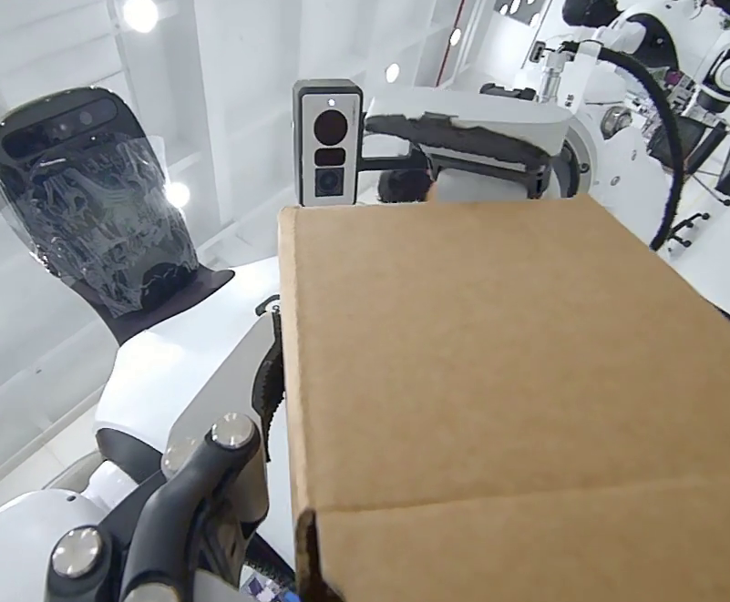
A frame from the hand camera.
### From this vantage point, how far off is the point at (566, 270) (cm)? A rough figure will do. Spell it out.
Ten centimetres

### Would the point at (238, 42) be more than 300 centimetres from the camera in this shot? Reply YES or NO.
YES

### Is the point at (704, 47) nearer the camera than the point at (365, 46), or is it the reverse?
The point at (704, 47)

